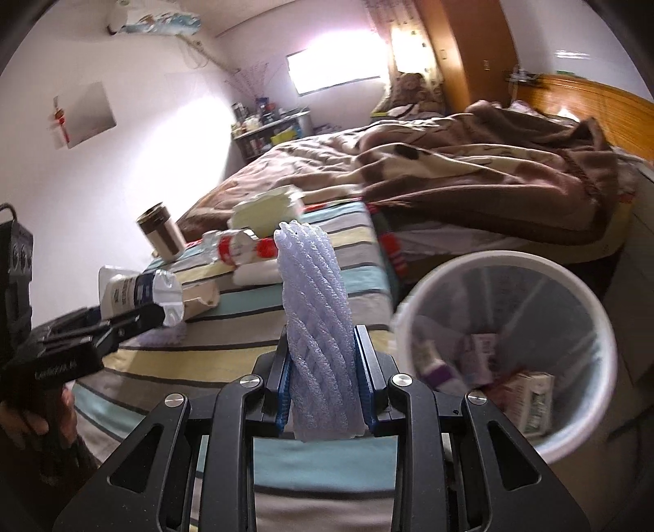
Q1. depth of the surface at x=308, y=134
(Unit: cm) A rough figure will do. Answer in JSON.
A1. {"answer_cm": 227}

Q2. Work out how far the surface at x=356, y=333 is from the camera's viewpoint. (Unit: cm) A rough figure will do. Answer in JSON.
A2. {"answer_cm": 11}

Q3. Depth estimate for the surface at x=228, y=106, please. (Unit: cm) A rough figure will do. Answer in JSON.
A3. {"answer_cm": 208}

Q4. The surface at x=406, y=264 and the surface at x=120, y=174: which is further from the camera? Answer in JSON.
A4. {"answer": "surface at x=120, y=174"}

